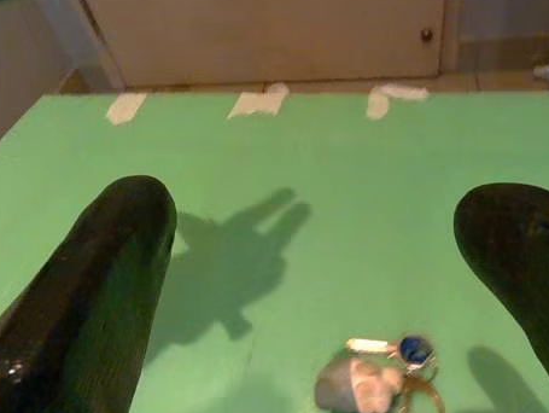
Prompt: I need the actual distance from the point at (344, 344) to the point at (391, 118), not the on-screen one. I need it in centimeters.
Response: My estimate is 20.9 cm.

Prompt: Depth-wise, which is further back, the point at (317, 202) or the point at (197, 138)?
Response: The point at (197, 138) is farther.

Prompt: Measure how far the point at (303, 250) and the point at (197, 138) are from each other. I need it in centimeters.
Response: They're about 16.1 cm apart.

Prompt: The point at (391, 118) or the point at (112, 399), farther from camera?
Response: That would be the point at (391, 118).

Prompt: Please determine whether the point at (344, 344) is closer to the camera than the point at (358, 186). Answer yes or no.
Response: yes

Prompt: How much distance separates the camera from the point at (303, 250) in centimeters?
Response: The point at (303, 250) sits about 32.5 cm away.

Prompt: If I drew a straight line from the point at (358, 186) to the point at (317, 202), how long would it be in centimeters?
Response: Around 3.3 cm, point to point.

